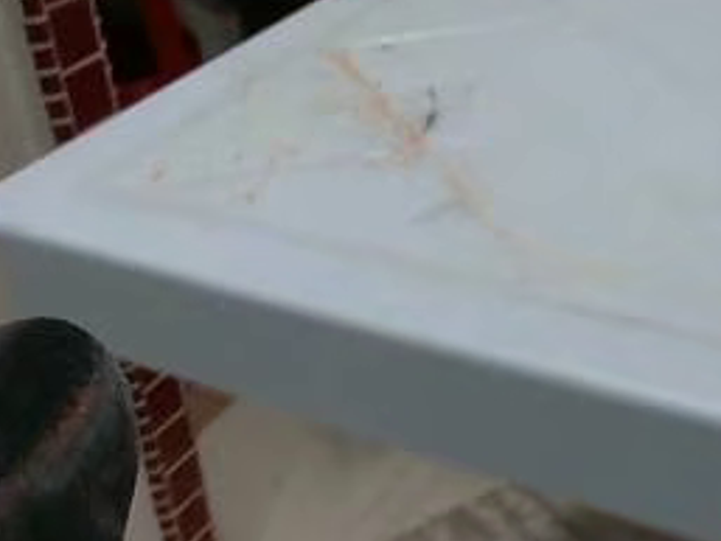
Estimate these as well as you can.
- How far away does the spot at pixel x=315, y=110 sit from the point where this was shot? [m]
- The depth is 0.432 meters.
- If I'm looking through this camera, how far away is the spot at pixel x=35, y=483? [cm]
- That's 7.8 centimeters.
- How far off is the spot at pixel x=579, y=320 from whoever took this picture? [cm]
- 29.9 centimeters.
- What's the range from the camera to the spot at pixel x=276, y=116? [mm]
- I'd estimate 430 millimeters.
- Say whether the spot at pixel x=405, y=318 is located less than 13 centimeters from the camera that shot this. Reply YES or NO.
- NO.
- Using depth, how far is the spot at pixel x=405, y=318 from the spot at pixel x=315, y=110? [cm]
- approx 14.6 centimeters
